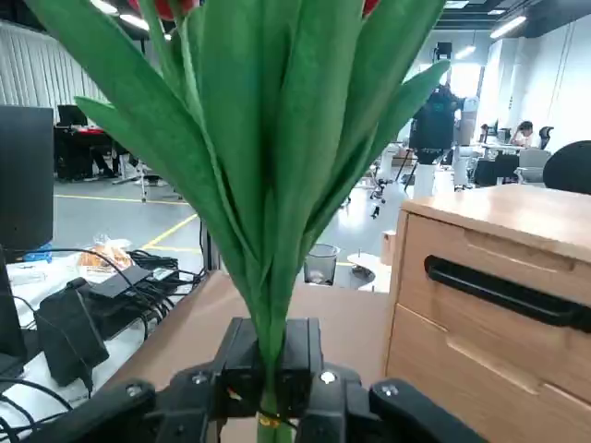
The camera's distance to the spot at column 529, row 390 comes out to 41.8 cm.
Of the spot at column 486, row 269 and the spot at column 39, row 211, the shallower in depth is the spot at column 486, row 269.
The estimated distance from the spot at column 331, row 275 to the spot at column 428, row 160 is 102.4 cm.
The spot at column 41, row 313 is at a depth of 68.5 cm.
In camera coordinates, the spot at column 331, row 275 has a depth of 254.1 cm.
